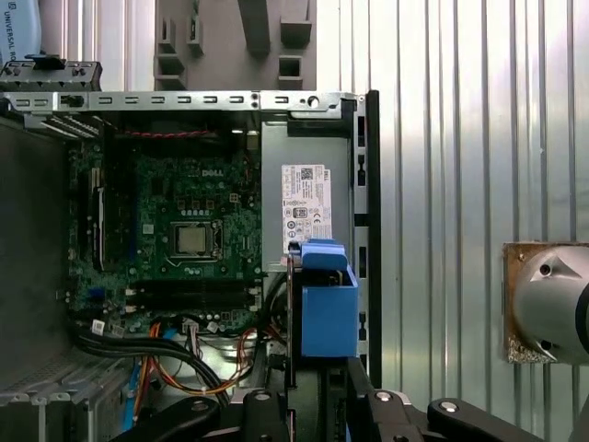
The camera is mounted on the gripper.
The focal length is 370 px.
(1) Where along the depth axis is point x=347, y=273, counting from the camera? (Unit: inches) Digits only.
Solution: 5.5
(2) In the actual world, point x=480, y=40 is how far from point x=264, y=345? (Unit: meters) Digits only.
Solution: 0.493
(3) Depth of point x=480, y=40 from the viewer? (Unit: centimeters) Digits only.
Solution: 48.8
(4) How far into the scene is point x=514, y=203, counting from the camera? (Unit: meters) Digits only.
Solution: 0.484
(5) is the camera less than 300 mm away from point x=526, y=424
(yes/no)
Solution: no
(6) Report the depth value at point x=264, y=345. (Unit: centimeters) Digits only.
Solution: 43.9
